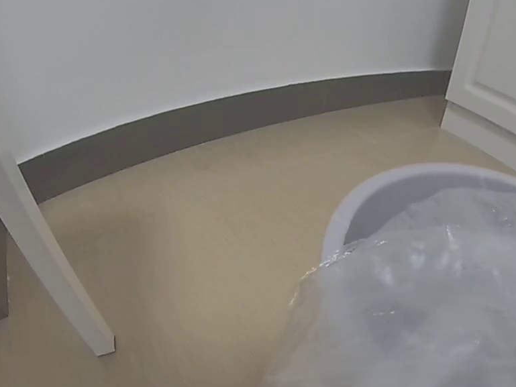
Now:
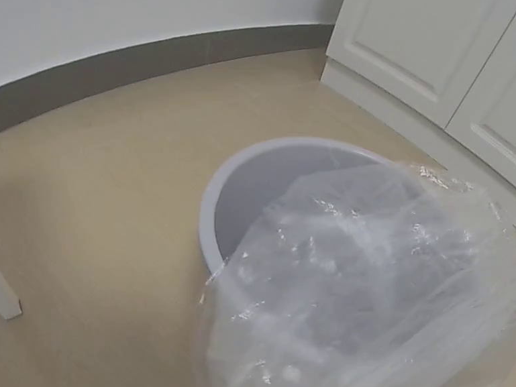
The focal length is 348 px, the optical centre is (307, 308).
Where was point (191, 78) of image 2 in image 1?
[308, 126]
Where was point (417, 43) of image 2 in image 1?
out of view
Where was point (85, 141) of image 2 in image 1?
[200, 183]
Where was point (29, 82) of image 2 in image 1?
[147, 125]
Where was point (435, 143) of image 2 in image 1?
out of view
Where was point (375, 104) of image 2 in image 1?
[500, 149]
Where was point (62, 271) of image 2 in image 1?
[162, 312]
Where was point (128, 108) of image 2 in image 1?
[245, 154]
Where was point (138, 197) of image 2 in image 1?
[251, 241]
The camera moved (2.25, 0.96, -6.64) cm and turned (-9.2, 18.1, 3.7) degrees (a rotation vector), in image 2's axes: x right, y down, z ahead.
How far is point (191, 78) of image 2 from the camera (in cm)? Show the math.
In image 1: (308, 126)
Lens distortion: too large to triangulate
Depth ≈ 75.3 cm
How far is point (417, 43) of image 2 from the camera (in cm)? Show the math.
In image 1: out of view, so can't triangulate
Depth ≈ 67.8 cm
